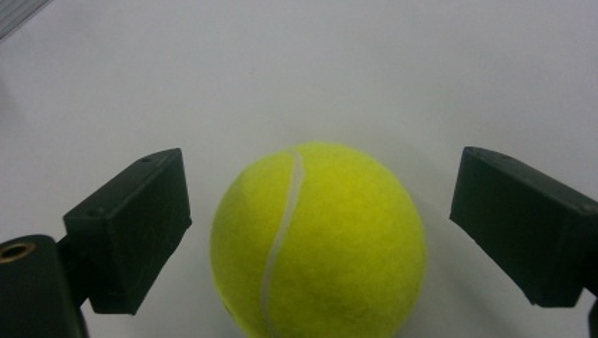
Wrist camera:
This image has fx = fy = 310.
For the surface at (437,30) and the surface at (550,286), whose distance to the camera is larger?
That's the surface at (437,30).
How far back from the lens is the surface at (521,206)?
Approximately 0.071 m.
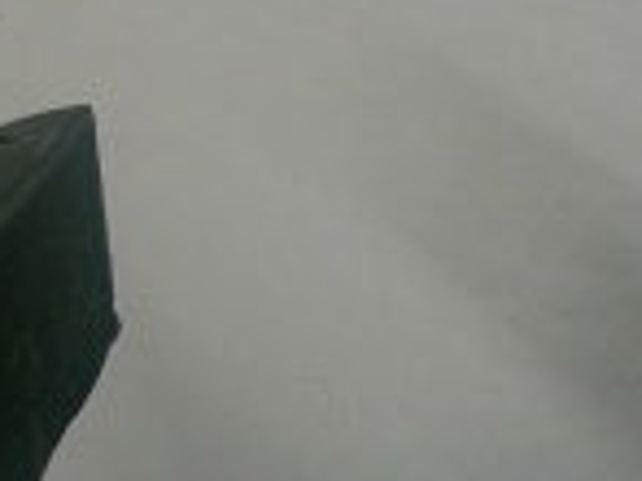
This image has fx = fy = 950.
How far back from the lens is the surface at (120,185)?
Approximately 0.173 m.
